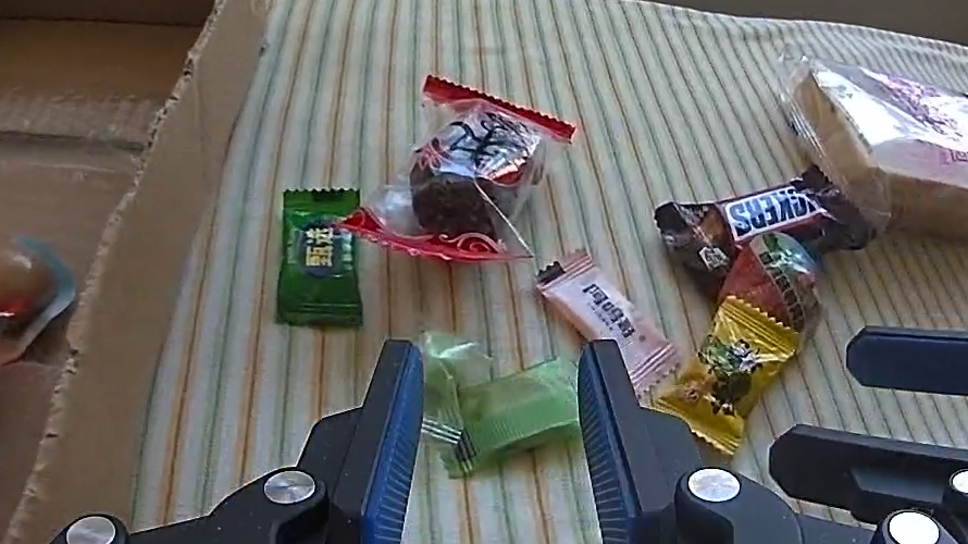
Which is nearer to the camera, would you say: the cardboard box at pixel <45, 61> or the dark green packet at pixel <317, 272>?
That would be the dark green packet.
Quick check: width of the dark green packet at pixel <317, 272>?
I'd estimate 2.1 centimeters.
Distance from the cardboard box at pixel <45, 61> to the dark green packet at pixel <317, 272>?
They're about 15.8 centimeters apart.
